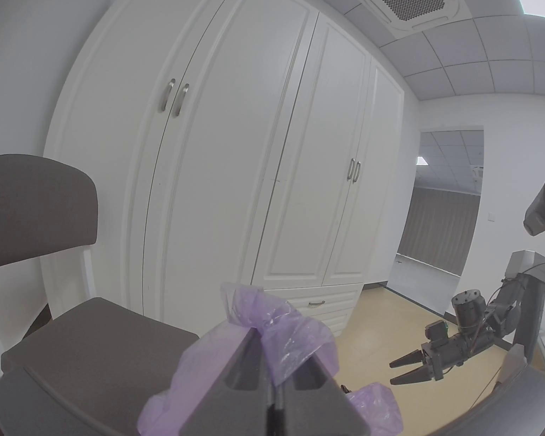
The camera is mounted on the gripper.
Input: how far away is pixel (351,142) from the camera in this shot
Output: 31.4 inches
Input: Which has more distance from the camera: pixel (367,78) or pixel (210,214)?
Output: pixel (367,78)
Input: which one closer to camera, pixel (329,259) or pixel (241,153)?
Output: pixel (241,153)
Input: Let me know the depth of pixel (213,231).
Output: 23.5 inches
